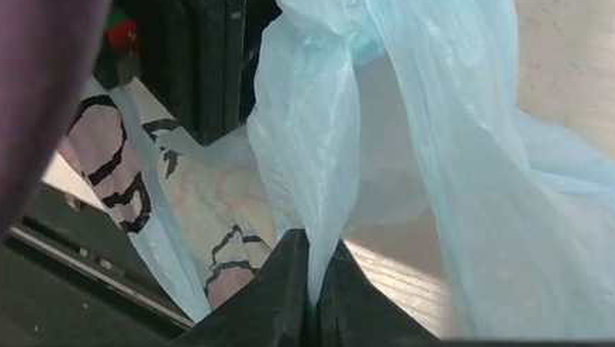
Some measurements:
- How far does the camera sit from the spot at pixel 284,96?
- 14.6 centimetres
- From where this photo was taken, how far away is the spot at pixel 182,316?
- 24.8 centimetres
- Estimate the camera's range to the spot at pixel 532,134.
- 17.5 centimetres
- Estimate the distance from the camera to the spot at pixel 411,262.
- 19.6 centimetres
- Judging from the image, how far is the spot at pixel 120,232 from the spot at pixel 411,262?
- 12.9 centimetres
- Find the distance between the spot at pixel 330,158 and the spot at pixel 284,96.
- 2.2 centimetres
- What's the distance from my viewpoint to the spot at pixel 120,232?
- 26.0 centimetres
- Depth difference? the spot at pixel 588,47 vs. the spot at pixel 330,158.
- 3.7 centimetres
